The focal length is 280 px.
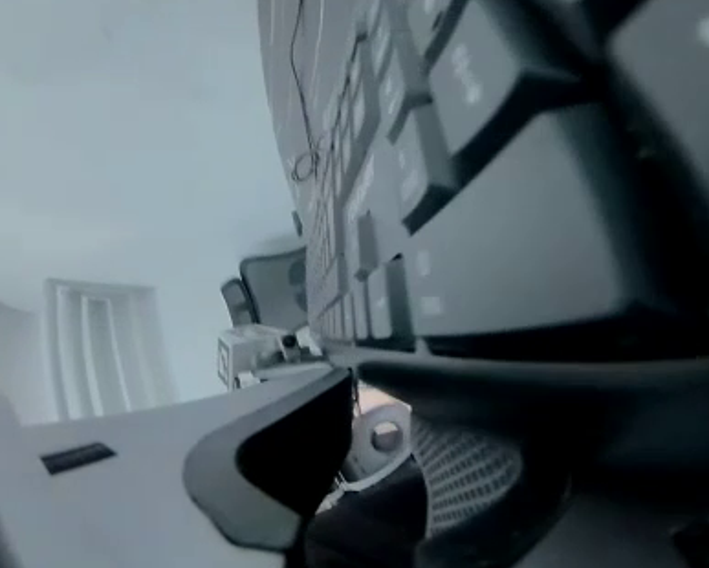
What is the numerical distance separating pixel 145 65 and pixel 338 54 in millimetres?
708

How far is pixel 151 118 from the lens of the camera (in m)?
0.641

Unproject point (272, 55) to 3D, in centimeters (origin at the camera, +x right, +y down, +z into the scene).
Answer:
(-16.3, -41.1, 39.8)

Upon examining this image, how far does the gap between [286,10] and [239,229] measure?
1319 millimetres

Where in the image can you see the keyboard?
(612, 136)

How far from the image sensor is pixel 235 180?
1059 mm

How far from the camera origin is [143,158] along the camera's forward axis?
0.768 meters

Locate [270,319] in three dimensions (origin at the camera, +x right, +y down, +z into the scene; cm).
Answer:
(-49.4, 21.6, 162.5)

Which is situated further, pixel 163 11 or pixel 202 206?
pixel 202 206

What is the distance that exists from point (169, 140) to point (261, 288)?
101.2 cm

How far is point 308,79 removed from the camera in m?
0.256

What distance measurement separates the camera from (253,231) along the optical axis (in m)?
1.515

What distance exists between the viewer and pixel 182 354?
65.32 inches

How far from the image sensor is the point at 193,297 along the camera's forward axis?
5.740 feet

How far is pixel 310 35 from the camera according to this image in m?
0.209

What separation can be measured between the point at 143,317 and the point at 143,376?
1.237ft

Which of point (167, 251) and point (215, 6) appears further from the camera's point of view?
point (167, 251)

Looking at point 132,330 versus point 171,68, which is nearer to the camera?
point 171,68
